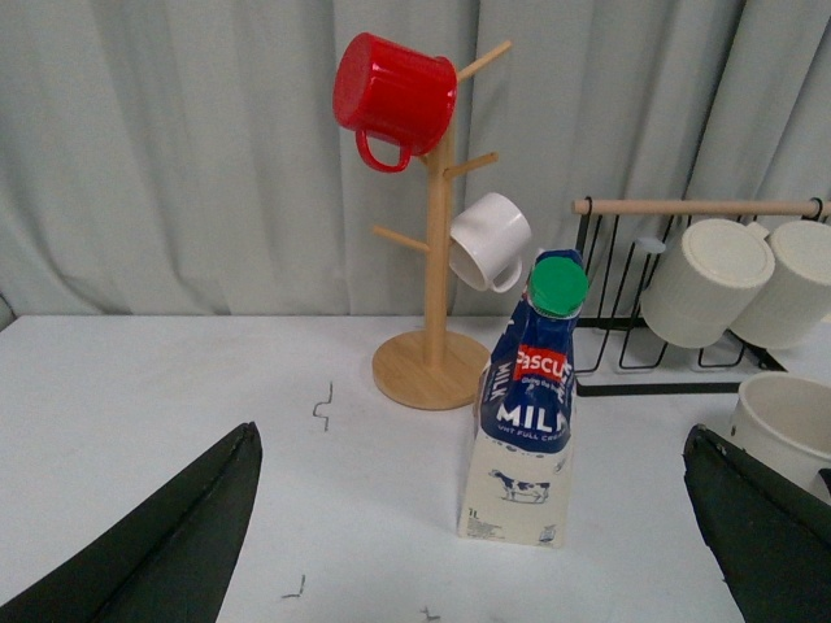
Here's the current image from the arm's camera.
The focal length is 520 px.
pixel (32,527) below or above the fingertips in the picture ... below
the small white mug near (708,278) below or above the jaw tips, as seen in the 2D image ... above
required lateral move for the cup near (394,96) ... left
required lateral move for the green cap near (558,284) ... right
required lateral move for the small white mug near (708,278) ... right
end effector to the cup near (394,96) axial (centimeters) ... 30.6
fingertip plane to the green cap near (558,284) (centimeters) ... 16.5
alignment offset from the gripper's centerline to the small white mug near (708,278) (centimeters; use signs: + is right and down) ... [22.8, 11.0]
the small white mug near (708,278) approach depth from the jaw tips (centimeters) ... 29.8
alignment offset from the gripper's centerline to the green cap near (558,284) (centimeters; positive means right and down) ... [6.6, 5.0]
